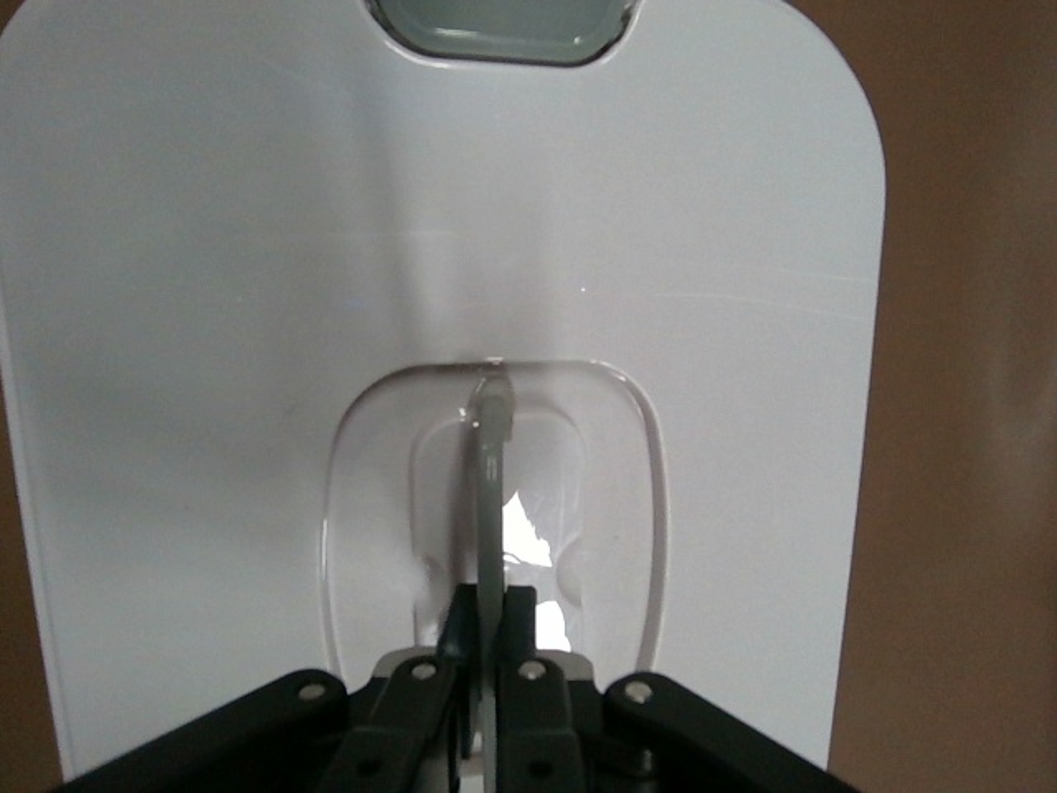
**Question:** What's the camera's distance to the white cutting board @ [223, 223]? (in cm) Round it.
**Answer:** 15 cm

